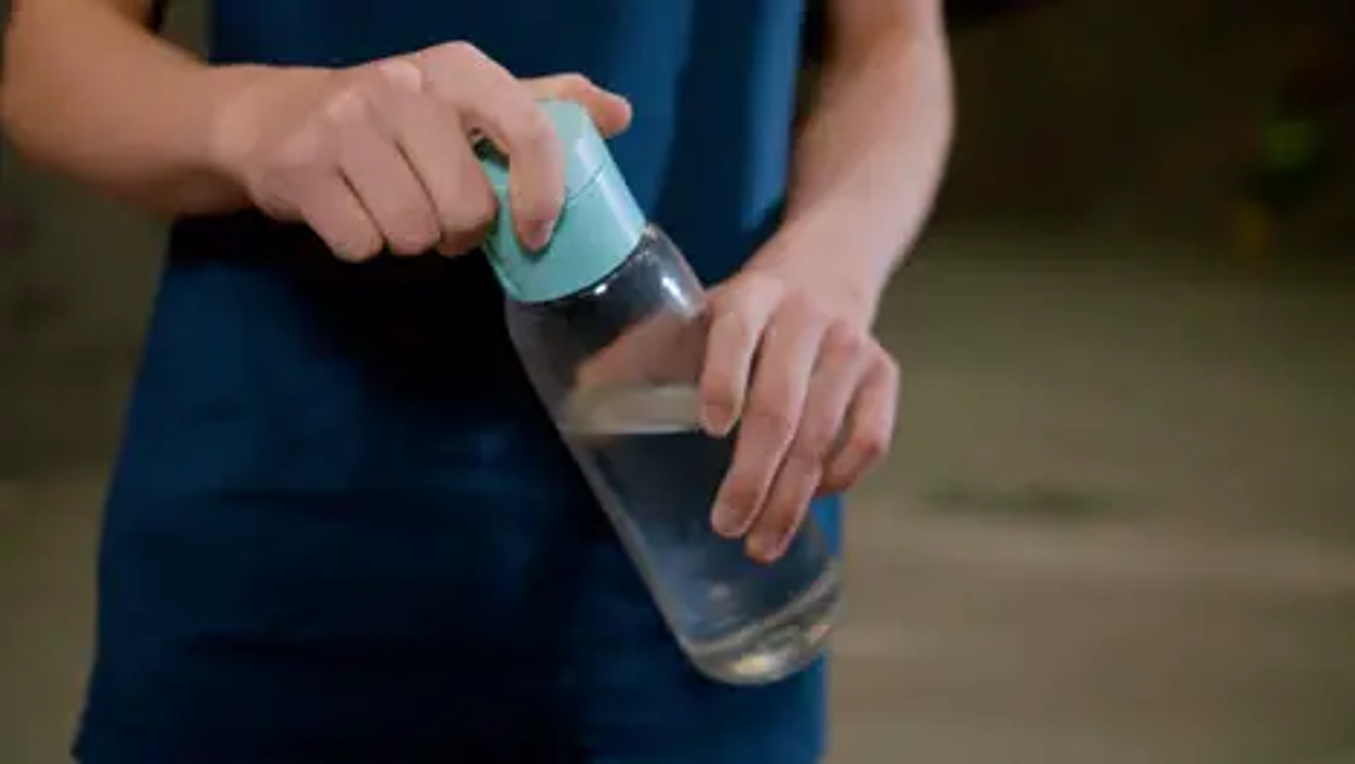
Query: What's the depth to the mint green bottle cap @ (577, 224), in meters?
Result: 0.986 m
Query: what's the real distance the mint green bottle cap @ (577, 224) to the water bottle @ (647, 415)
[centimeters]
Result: 13.1 cm
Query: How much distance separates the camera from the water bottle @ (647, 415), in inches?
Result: 43.2 in
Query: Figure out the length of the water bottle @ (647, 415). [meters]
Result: 0.228 m
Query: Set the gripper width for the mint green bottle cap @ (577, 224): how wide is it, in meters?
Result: 0.050 m
